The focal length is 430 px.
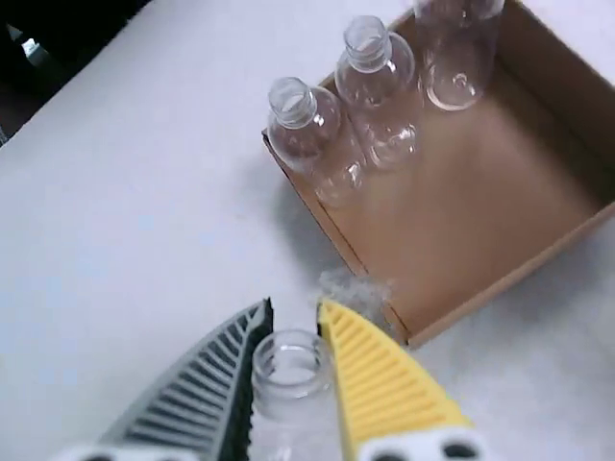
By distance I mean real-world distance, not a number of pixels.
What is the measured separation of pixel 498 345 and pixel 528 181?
0.335 feet

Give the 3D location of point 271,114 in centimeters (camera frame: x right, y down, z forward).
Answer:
(-1.8, -5.8, 21.7)

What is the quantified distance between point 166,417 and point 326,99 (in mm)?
178

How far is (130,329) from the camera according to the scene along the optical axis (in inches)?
12.66

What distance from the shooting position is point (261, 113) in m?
0.33

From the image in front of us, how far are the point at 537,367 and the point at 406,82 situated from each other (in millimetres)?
172

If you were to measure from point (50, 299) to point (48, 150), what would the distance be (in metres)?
0.13

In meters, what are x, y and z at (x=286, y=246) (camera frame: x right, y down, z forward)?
(-0.015, 0.010, 0.304)

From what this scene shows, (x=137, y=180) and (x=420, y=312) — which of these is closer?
(x=420, y=312)

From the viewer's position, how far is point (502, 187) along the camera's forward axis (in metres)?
0.27

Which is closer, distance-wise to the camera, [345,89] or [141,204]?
[345,89]

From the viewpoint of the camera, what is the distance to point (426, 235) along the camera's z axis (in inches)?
11.01

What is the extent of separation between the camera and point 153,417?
0.09 metres

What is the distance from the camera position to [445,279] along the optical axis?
27.0cm

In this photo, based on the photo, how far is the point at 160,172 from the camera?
34.7 cm

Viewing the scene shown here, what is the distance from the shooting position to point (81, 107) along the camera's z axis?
0.39 meters

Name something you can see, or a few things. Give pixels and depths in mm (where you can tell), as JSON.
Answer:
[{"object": "cardboard box", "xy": [480, 192], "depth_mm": 277}, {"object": "bottle", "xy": [288, 370]}]

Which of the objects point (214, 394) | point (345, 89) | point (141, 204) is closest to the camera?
point (214, 394)
